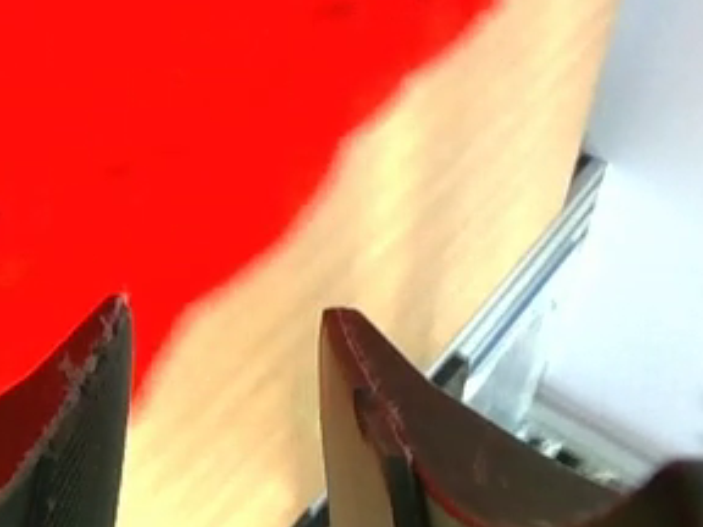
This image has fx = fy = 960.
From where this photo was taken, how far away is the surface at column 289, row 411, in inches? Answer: Approximately 17.6 inches
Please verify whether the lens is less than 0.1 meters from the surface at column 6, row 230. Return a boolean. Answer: False
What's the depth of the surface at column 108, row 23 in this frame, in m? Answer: Approximately 0.212 meters
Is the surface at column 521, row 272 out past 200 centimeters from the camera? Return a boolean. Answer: False
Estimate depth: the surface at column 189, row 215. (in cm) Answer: Approximately 27.8 centimeters
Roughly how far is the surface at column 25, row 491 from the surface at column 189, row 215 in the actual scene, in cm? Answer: Approximately 20.8 centimeters
